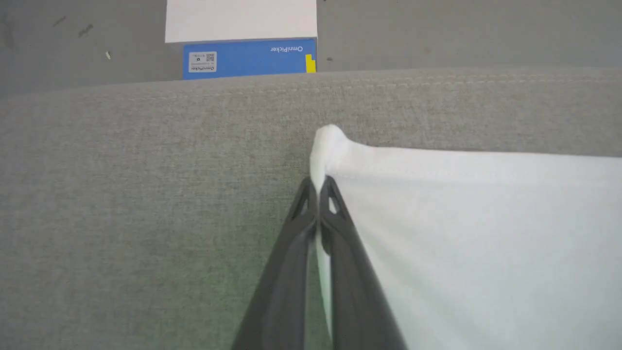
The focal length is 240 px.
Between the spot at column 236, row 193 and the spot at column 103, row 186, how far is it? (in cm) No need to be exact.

Around 7cm.

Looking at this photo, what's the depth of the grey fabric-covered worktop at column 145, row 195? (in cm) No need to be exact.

The camera is 12cm from the grey fabric-covered worktop at column 145, row 195.

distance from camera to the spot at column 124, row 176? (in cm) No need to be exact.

Depth: 12cm.

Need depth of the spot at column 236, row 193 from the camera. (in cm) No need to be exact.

Maybe 11cm.

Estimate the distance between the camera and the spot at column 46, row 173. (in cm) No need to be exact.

12cm from the camera.

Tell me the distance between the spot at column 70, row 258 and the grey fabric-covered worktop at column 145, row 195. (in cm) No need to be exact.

It's about 5cm.

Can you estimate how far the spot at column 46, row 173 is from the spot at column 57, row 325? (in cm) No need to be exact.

About 8cm apart.

